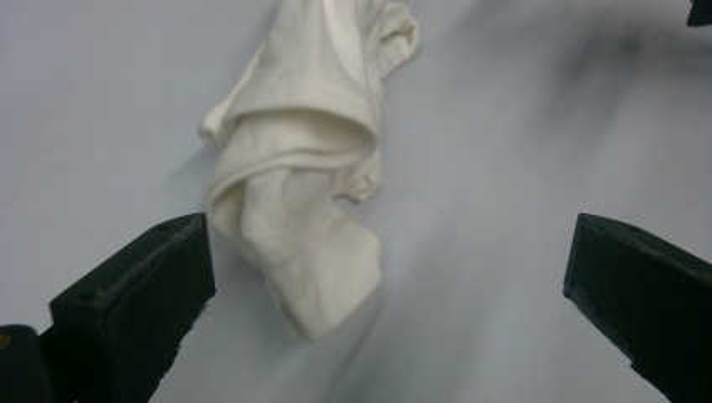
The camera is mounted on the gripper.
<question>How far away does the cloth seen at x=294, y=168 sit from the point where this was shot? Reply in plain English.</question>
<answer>In camera coordinates, the cloth seen at x=294, y=168 has a depth of 5.4 in.</answer>
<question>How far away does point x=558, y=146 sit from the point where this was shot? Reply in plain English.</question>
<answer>In camera coordinates, point x=558, y=146 has a depth of 8.6 in.</answer>
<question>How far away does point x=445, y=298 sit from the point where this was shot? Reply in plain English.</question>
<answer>In camera coordinates, point x=445, y=298 has a depth of 6.5 in.</answer>
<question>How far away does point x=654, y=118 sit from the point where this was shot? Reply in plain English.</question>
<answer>In camera coordinates, point x=654, y=118 has a depth of 9.4 in.</answer>
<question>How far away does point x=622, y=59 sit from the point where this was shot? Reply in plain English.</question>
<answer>In camera coordinates, point x=622, y=59 has a depth of 10.6 in.</answer>
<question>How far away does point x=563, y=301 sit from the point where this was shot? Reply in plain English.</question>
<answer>In camera coordinates, point x=563, y=301 has a depth of 6.6 in.</answer>
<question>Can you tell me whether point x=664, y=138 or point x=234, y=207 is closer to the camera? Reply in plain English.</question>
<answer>Between point x=664, y=138 and point x=234, y=207, the one more in the foreground is point x=234, y=207.</answer>
